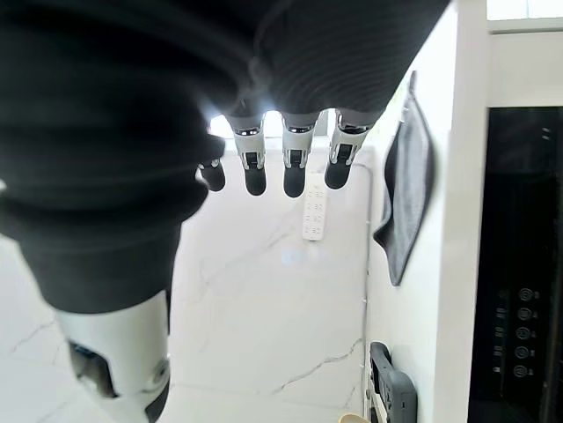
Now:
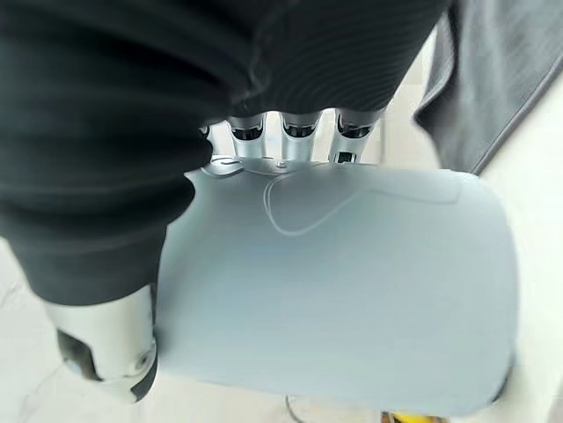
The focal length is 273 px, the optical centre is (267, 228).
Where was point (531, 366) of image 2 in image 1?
[425, 408]
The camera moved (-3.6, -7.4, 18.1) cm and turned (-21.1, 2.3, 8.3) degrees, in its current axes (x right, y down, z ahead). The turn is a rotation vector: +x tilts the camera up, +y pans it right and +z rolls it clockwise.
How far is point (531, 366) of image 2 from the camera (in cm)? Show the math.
Same point in image 1: (425, 408)
Lens distortion: small
With the camera's turn undone = (425, 408) rotated by (21.1, -2.3, -8.3) degrees = (405, 267)
Shift in x = 405 − 531 = -126 px
Pixels from centre = 405 − 267 = 138 px
Depth = (focal length × move right − pixels from centre × move ahead) / shift = (273 × (-3.6) − 138 × 18.1) / (-126) = (-982.8 − 2497.8) / (-126) = -3480.6 / (-126) = 27.6 cm
